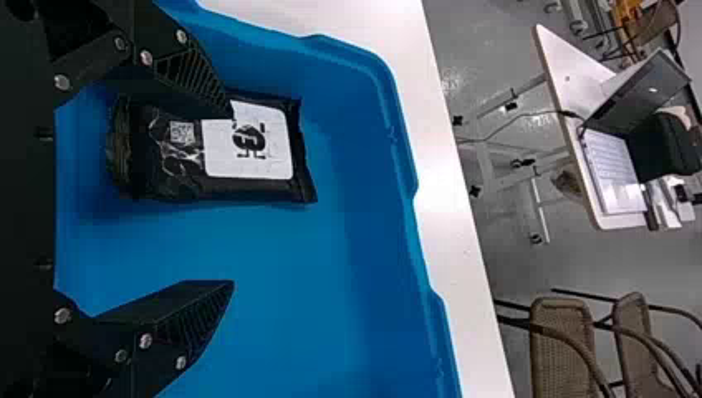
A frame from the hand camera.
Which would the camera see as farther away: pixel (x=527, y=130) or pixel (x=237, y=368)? pixel (x=527, y=130)
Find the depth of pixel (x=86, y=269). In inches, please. 7.7
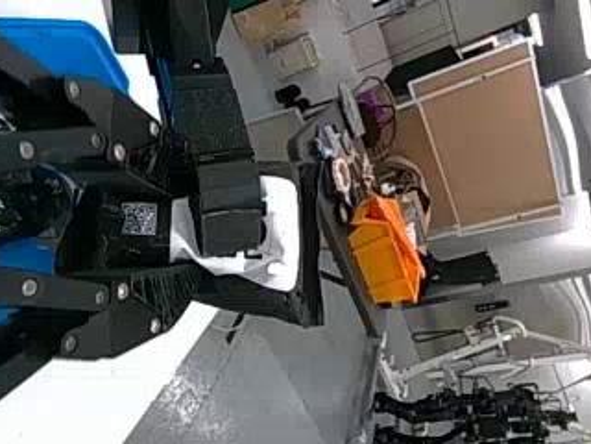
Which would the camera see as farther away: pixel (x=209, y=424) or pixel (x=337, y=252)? pixel (x=209, y=424)
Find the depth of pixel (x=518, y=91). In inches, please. 118.6
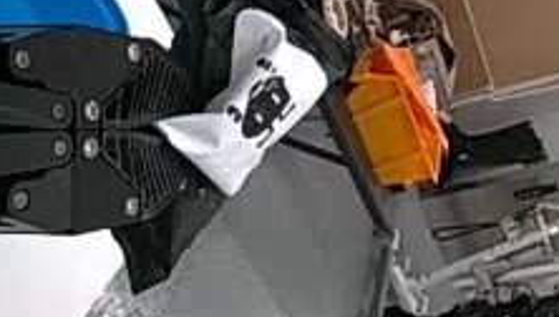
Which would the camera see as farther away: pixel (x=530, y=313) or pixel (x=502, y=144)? pixel (x=502, y=144)
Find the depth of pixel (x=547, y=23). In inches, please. 128.2
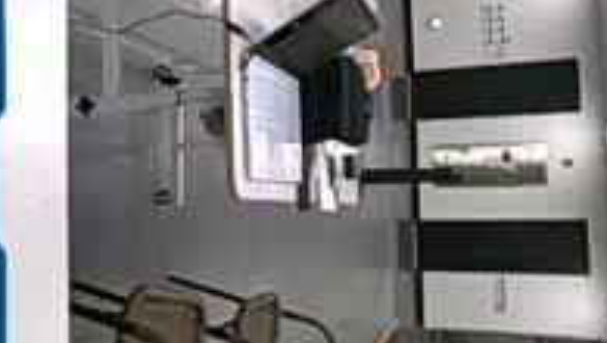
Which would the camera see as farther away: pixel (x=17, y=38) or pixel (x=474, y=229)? pixel (x=474, y=229)
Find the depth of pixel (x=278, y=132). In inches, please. 56.5
